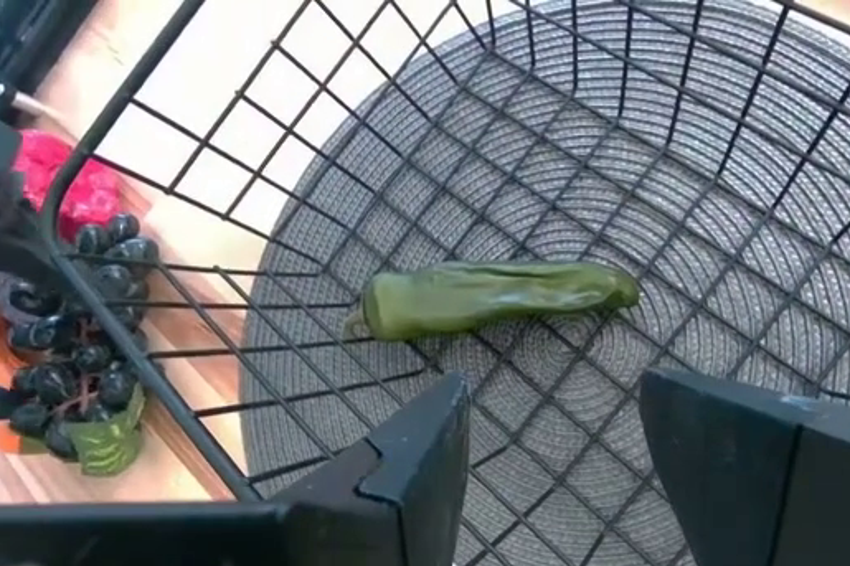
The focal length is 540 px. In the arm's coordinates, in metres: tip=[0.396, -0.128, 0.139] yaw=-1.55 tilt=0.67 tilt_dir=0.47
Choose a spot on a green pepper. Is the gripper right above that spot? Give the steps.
Green pepper: at (499, 301)
Spot straight below the gripper: (633, 409)
Error right in the picture: about -0.054 m
Error up in the picture: about 0.047 m
Picture right, in the arm's axes = (cos(yaw), sin(yaw)) = (cos(-1.55), sin(-1.55)) = (0.021, -1.000)
Picture up, in the arm's axes = (-sin(yaw), cos(yaw)) = (1.000, 0.021)
Move = error right * picture right + error up * picture up = -0.054 * (0.021, -1.000) + 0.047 * (1.000, 0.021) = (0.046, 0.055) m
Target = tip + move = (0.396, -0.128) + (0.046, 0.055) = (0.442, -0.073) m
Distance to move = sqrt(0.046^2 + 0.055^2) = 0.072 m
Lined up (within 0.02 m)? 0.072 >= 0.02, so no
